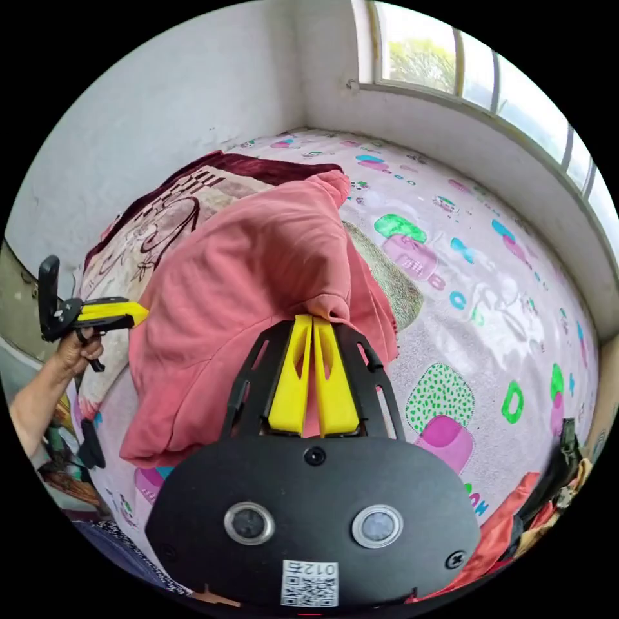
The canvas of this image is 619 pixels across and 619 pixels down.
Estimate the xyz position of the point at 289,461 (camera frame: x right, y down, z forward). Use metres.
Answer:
(-0.006, 0.043, 0.043)

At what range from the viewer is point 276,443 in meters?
0.048

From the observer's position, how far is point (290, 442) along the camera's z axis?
0.159 feet

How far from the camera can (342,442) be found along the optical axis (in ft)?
0.156

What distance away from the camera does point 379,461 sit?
4.1cm

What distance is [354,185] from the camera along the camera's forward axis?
0.611 metres

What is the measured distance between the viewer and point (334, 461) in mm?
43

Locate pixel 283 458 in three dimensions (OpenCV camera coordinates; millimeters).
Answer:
(-8, 43, 44)

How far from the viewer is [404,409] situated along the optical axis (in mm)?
269

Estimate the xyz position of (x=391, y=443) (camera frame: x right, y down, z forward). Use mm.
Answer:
(26, 41, 46)

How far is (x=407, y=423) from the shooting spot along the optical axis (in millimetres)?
253

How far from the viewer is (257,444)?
47mm
